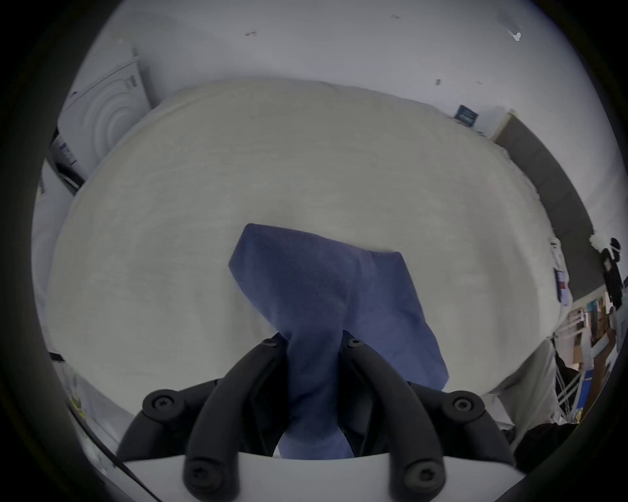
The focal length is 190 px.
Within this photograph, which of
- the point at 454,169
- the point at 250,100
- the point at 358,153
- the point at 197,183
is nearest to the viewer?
the point at 197,183

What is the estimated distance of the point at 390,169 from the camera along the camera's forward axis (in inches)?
13.41

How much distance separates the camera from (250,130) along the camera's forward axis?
353mm

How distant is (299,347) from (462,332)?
0.939 feet

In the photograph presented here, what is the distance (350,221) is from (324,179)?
9.1 centimetres

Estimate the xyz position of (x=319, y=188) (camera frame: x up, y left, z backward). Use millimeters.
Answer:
(105, -8, -294)

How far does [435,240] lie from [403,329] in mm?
170

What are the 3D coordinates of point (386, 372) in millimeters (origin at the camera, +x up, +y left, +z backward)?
(-51, -30, -63)

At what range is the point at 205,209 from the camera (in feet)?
0.843

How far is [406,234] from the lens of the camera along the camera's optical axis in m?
0.277

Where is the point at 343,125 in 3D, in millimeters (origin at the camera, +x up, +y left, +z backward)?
(324, -73, -400)

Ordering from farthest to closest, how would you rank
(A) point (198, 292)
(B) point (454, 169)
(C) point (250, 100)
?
(C) point (250, 100) → (B) point (454, 169) → (A) point (198, 292)

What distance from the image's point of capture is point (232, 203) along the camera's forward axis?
26.5 cm

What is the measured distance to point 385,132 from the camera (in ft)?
1.359

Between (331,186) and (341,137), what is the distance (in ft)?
0.552

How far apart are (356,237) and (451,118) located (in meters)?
1.128

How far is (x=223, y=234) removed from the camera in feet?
0.799

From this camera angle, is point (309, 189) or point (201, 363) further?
point (309, 189)

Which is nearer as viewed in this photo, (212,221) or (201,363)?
(201,363)

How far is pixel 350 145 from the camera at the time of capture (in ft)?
1.172

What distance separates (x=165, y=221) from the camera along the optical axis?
0.241m

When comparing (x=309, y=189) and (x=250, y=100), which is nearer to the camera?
(x=309, y=189)

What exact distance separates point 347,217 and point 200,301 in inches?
9.43
